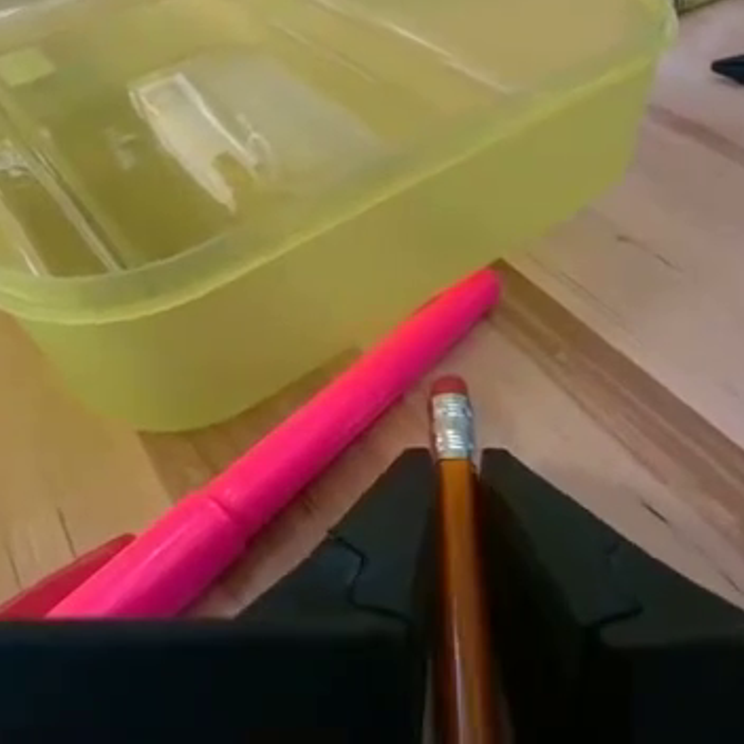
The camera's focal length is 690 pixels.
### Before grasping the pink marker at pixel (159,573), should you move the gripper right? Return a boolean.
False

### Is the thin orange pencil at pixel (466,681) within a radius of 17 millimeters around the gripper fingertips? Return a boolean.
False

